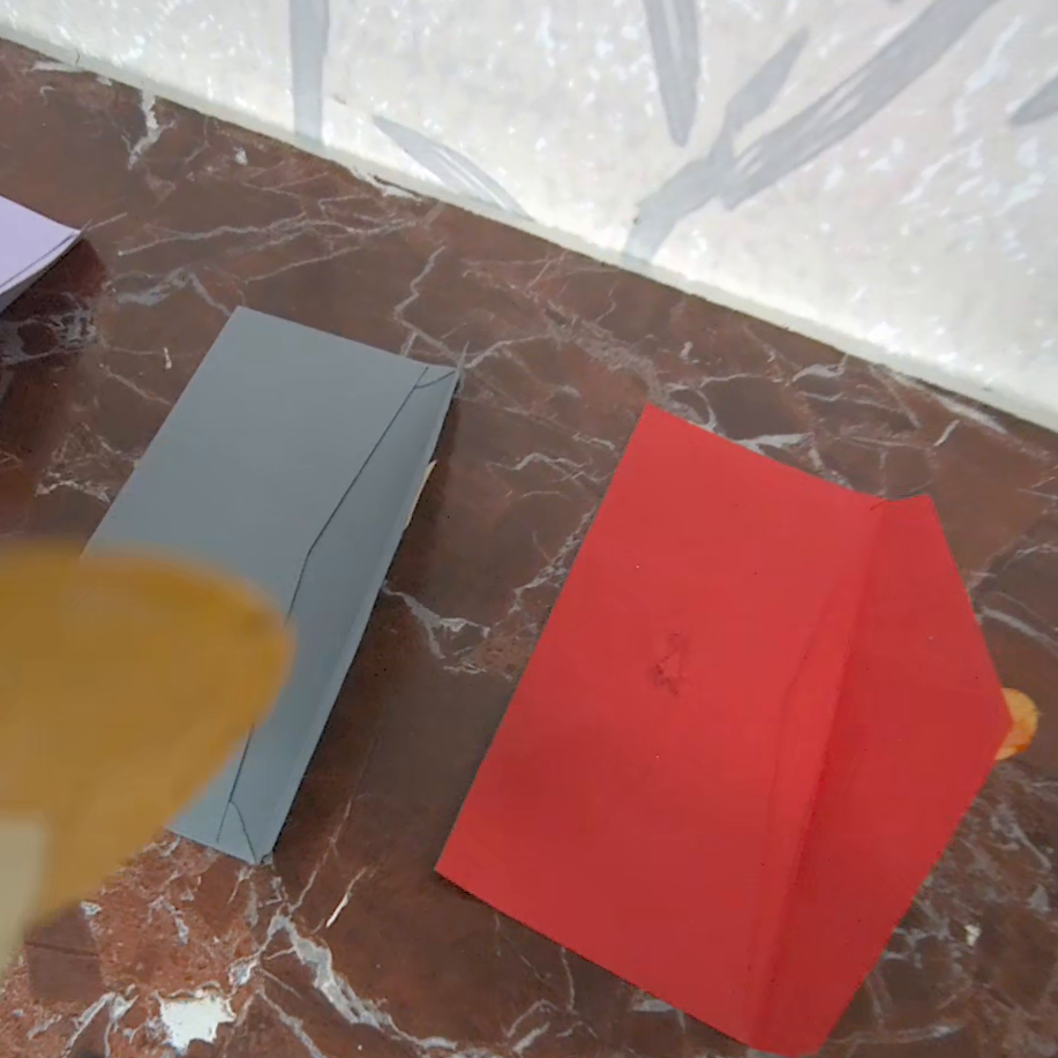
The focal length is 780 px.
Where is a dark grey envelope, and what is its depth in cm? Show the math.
Pixel: (277, 479)
Endpoints: (106, 516), (367, 622)
Apparent size = sqrt((367 - 106)^2 + (622 - 516)^2) = 282 px
Physical size ≈ 11.3 cm
Distance = focal length * physical size / apparent size = 780 * 11.3 / 282 = 31.3 cm
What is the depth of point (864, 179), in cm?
36.2
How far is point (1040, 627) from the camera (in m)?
0.317
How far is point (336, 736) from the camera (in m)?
0.276
